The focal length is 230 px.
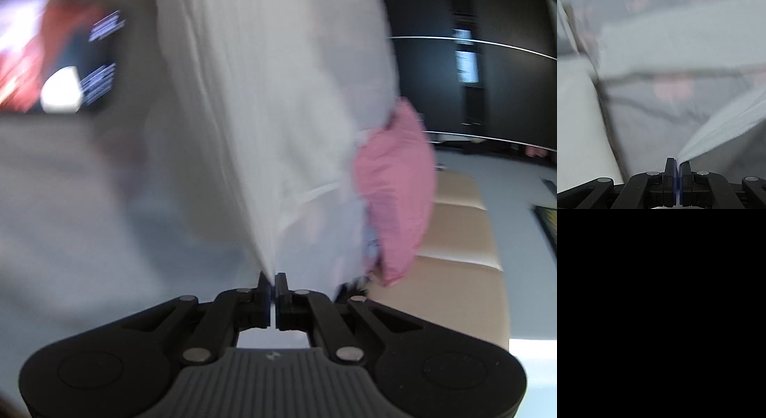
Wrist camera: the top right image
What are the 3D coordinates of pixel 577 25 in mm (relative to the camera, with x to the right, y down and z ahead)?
(-229, -214, 557)

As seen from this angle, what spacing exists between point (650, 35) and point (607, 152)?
294mm

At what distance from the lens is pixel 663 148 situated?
33.9cm

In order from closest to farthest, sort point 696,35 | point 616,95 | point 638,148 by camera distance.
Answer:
1. point 638,148
2. point 616,95
3. point 696,35

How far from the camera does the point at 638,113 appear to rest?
0.376 m

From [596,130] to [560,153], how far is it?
0.187 feet

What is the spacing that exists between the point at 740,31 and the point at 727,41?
0.047 meters

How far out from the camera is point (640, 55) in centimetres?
44.6

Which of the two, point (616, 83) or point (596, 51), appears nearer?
point (616, 83)

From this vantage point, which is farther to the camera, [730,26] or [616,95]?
[730,26]

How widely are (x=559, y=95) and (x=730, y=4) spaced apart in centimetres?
44.1

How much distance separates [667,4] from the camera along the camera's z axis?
1.749 ft

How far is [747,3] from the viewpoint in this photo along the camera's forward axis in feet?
1.621

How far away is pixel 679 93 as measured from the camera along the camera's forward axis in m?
0.382

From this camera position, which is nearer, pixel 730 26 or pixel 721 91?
pixel 721 91

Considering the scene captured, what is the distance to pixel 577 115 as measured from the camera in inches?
11.44

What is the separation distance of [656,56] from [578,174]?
0.275 metres

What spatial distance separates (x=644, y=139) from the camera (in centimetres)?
35.1

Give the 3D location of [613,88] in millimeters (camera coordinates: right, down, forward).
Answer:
(-88, -29, 410)

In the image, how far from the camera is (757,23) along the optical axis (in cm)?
45.0

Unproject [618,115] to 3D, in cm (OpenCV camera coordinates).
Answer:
(-7.3, 1.9, 38.0)

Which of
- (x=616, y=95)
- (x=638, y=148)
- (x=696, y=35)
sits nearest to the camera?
(x=638, y=148)

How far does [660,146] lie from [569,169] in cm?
14.5
